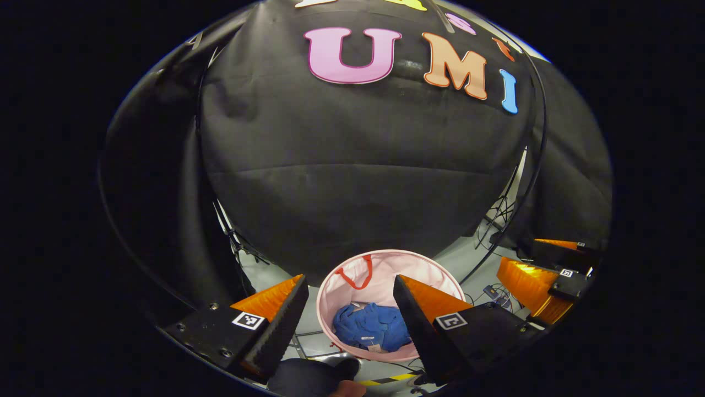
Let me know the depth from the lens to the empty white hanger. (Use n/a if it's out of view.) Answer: n/a
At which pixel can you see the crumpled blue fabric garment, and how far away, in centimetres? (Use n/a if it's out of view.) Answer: (370,326), 36.0cm
